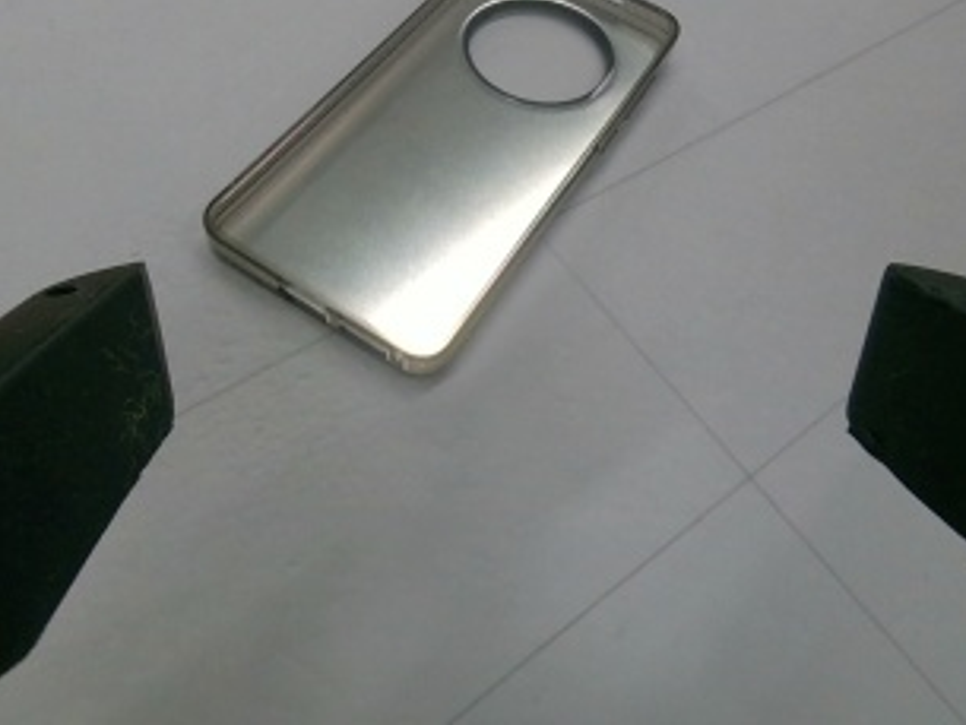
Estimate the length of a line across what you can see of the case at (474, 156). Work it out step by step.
Physical span ~ 7.9 cm
Endpoints: (355, 69), (549, 211)
Span in the image = sqrt((549 - 355)**2 + (211 - 69)**2) = 240 px
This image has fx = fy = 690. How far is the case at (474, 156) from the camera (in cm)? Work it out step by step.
Distance from the camera = focal length * physical span / span in the image = 690 * 7.9 / 240 = 22.7 cm
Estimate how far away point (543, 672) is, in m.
0.150
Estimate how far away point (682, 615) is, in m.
0.160
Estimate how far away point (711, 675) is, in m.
0.154
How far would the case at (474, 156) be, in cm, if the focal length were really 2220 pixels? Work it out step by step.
Distance from the camera = focal length * physical span / span in the image = 2220 * 7.9 / 240 = 73.1 cm
